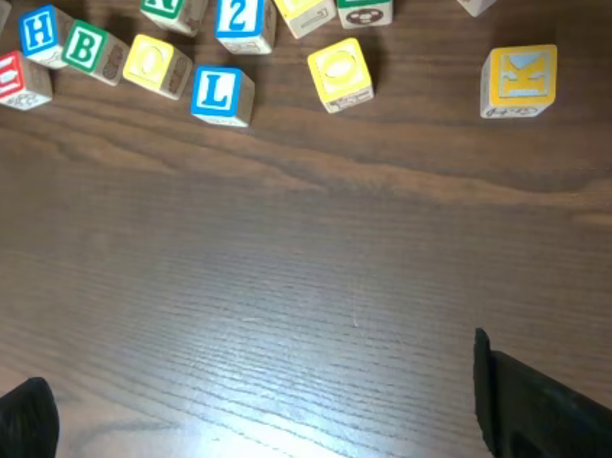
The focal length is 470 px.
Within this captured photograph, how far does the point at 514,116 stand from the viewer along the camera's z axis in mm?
276

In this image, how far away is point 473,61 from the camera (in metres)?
0.285

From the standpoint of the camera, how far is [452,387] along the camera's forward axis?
28.9cm

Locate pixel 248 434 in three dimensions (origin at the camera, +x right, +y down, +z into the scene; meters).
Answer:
(-0.039, 0.139, 0.313)

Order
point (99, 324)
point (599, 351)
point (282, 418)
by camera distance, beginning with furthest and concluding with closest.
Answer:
point (99, 324) > point (282, 418) > point (599, 351)

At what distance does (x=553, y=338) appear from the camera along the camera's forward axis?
27.9 centimetres

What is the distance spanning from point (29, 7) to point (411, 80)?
29.4cm

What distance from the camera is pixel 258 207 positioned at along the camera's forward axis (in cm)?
31.0

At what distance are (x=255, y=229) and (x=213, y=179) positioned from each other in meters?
0.045

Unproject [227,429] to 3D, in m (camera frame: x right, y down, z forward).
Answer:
(-0.054, 0.138, 0.315)

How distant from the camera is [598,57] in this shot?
274 millimetres

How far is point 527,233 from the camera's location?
28.1 centimetres

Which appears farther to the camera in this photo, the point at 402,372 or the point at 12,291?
the point at 12,291

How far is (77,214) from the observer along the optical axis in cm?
33.6

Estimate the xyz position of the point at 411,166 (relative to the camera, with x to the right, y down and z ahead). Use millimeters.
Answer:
(62, -37, 292)

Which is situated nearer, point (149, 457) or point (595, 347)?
point (595, 347)

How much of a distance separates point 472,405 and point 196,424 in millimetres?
180

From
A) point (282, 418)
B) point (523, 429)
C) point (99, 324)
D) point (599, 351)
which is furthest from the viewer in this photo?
point (99, 324)

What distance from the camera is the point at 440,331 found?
290mm

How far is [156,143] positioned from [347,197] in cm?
13.9

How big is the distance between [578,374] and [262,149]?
0.225m

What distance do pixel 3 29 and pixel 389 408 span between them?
400 mm

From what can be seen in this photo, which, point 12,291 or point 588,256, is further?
point 12,291
